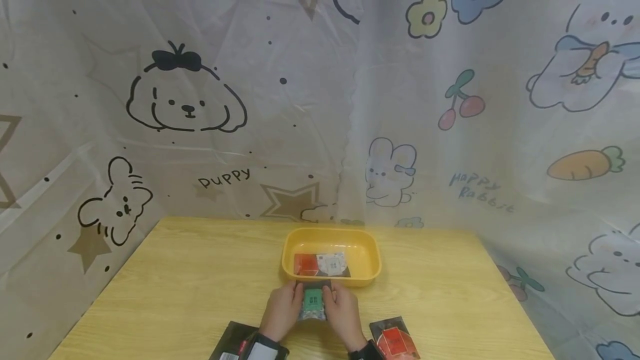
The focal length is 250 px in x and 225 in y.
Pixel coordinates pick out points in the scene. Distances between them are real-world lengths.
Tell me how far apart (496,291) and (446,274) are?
0.123m

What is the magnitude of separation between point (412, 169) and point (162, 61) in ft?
1.909

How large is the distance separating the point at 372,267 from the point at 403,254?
107 mm

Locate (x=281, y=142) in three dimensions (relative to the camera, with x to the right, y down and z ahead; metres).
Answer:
(-0.105, -0.100, 0.586)

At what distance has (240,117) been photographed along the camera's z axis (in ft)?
1.765

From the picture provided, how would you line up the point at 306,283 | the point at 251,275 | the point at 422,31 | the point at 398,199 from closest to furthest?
the point at 422,31, the point at 306,283, the point at 251,275, the point at 398,199

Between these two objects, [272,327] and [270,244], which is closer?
[272,327]

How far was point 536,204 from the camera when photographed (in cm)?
61.3

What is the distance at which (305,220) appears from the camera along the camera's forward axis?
788mm

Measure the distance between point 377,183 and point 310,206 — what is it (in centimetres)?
21.1

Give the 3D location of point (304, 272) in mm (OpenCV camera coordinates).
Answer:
(-54, 260, 634)

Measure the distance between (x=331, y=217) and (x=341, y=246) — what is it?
11.2 cm

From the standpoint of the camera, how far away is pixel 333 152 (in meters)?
0.594

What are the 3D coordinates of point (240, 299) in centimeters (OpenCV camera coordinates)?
(-20.0, 31.0, 58.1)

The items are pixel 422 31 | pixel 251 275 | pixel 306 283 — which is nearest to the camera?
pixel 422 31

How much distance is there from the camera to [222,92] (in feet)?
1.624

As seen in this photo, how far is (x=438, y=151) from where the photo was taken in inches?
23.74

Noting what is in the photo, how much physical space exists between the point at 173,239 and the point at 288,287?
437mm

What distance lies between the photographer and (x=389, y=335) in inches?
21.11

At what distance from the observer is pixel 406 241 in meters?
0.764

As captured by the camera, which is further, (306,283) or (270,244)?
(270,244)

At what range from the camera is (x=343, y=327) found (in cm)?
43.7

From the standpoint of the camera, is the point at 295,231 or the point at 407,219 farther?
the point at 407,219
